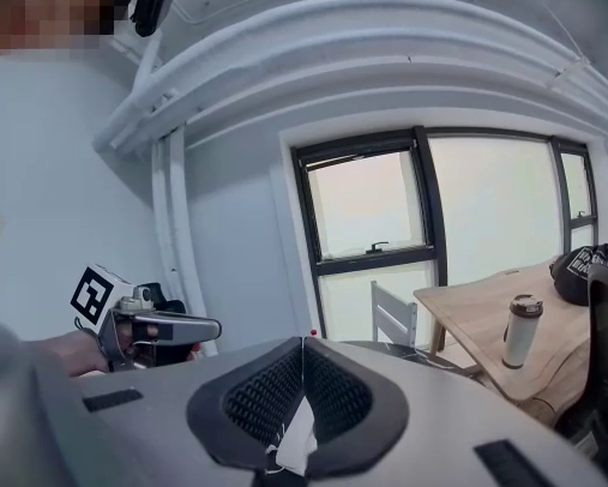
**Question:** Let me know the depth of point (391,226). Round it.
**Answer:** 1.25 m

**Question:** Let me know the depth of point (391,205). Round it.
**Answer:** 1.24 m

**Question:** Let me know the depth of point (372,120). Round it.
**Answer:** 0.98 m

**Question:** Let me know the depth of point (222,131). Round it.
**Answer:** 1.06 m

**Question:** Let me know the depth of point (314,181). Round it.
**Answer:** 1.33 m

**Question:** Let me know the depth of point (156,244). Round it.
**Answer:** 1.11 m

